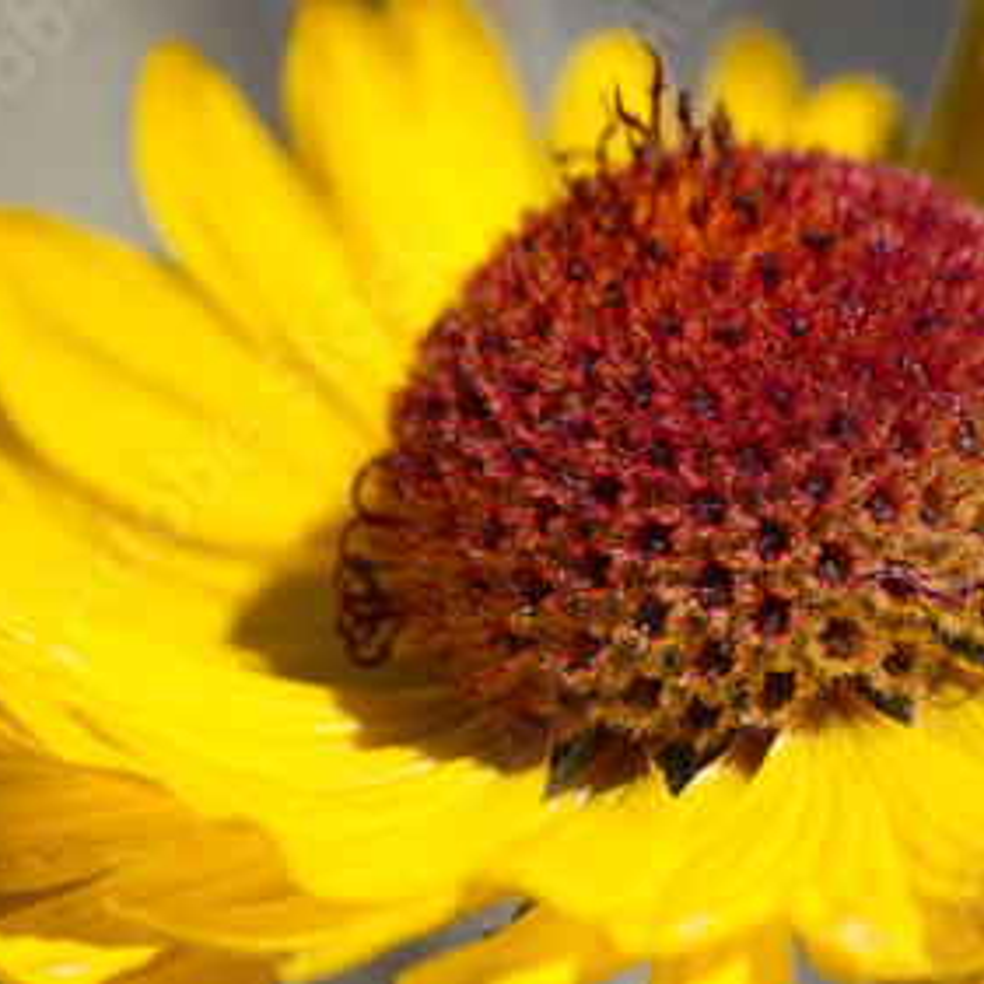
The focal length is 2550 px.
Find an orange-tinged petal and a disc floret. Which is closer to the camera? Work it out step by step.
Orange-tinged petal: pixel (264, 243), depth: about 10.9 cm
Disc floret: pixel (730, 446), depth: about 8.4 cm
Depths: 8.4 < 10.9
Closer: disc floret
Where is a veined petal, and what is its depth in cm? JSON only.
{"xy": [852, 852], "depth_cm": 7.6}
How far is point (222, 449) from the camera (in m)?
0.107
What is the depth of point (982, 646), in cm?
8.5
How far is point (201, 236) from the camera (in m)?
0.108
